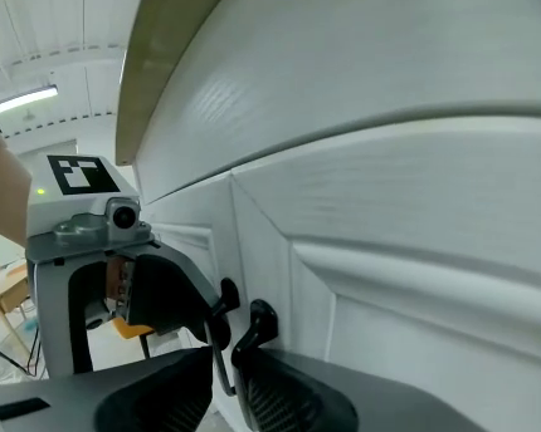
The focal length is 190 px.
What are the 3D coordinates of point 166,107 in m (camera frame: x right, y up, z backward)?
(-0.087, 0.102, -0.148)

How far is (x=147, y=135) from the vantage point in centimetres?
20.8

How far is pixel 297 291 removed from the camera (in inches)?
3.31

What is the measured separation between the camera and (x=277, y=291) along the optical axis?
0.300 ft

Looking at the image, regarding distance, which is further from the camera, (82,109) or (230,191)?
(82,109)

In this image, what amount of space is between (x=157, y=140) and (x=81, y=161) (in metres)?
0.082

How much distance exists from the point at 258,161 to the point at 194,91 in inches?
3.10

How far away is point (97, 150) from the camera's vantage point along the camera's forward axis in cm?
268.3

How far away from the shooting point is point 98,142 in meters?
2.690

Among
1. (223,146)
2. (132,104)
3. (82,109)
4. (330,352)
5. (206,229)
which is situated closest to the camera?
(330,352)

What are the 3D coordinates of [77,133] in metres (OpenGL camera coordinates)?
(-3.486, 1.804, -2.437)

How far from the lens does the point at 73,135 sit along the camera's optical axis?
2.394m

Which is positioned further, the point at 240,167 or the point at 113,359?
the point at 113,359

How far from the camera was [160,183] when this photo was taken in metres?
0.206

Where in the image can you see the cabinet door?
(435,258)

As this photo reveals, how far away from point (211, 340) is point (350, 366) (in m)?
0.097

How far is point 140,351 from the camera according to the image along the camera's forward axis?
0.637m

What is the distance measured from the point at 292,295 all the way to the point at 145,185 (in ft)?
0.968
